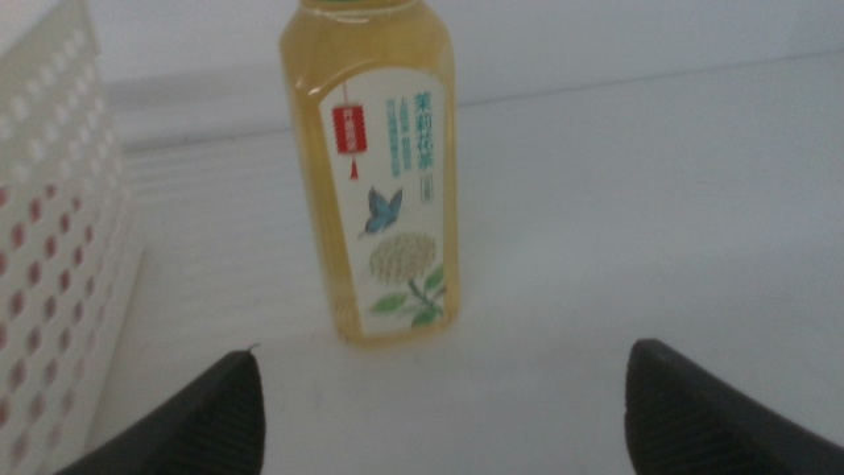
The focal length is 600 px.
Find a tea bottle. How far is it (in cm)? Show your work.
Location: (383, 185)
Edge pixels: (305, 180), (455, 153)
Size in the image = √((455 - 305)² + (180 - 153)²) = 152 px
Real size ≈ 5.6 cm
Depth = focal length · real size / size in the image = 600 · 5.6 / 152 = 22.1 cm
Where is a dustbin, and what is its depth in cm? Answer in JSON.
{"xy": [53, 198], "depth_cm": 24.0}
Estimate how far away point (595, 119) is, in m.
0.451
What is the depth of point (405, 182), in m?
0.216
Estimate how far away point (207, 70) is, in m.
0.432
